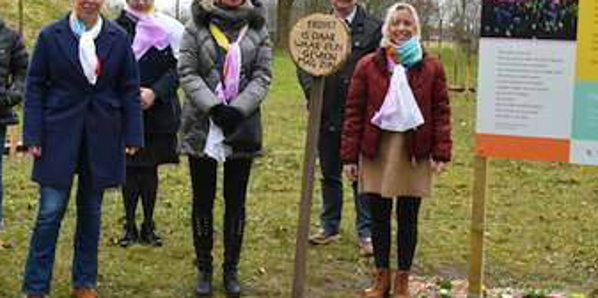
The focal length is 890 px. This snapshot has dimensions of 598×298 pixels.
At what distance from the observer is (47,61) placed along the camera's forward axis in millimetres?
5324

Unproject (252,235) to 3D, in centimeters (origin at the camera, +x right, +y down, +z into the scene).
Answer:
(-42, 77, 794)

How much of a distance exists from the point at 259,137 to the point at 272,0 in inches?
1531

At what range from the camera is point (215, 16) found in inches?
220

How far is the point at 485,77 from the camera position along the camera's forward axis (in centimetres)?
570

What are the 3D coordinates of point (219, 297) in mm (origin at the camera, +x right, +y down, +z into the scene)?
(-552, 1023, 6070)

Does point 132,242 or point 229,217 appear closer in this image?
point 229,217

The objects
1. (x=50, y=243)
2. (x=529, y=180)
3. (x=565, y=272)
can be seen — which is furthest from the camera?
(x=529, y=180)

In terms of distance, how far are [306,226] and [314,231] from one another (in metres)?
2.75

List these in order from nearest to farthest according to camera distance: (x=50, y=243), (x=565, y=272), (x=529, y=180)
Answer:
(x=50, y=243), (x=565, y=272), (x=529, y=180)

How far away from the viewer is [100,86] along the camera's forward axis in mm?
5434

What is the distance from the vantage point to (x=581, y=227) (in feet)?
28.1

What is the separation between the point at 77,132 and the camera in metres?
5.38

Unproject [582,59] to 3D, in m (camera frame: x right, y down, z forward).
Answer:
(1.75, -0.55, 5.52)

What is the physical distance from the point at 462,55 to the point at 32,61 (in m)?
34.1

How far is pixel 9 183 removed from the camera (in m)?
10.1

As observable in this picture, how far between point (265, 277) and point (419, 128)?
1.76 meters

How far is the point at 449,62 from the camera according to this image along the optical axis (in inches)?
1453

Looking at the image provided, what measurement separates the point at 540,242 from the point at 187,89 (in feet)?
13.0

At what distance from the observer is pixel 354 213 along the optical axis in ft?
29.3

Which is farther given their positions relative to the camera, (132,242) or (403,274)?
(132,242)

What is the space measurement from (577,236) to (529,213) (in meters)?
1.00

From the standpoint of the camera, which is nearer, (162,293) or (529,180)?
(162,293)
